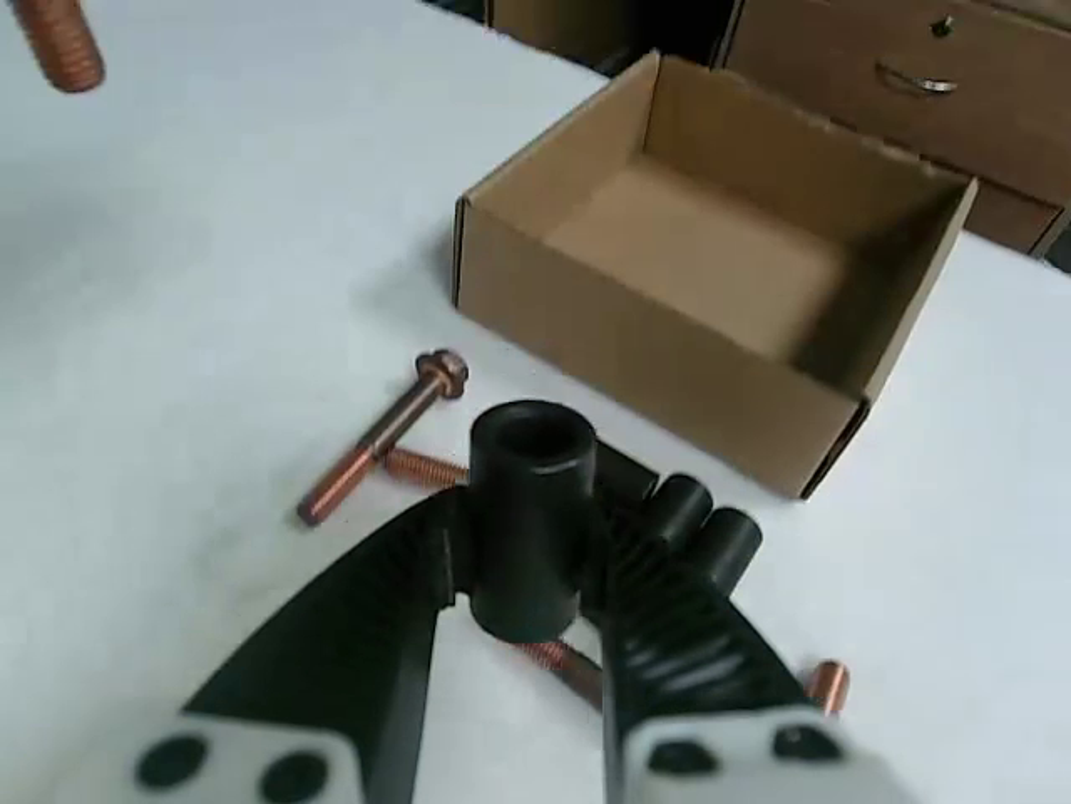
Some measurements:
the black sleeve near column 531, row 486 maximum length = 0.04 m
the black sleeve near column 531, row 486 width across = 0.02 m
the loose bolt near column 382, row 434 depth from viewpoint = 0.25 m
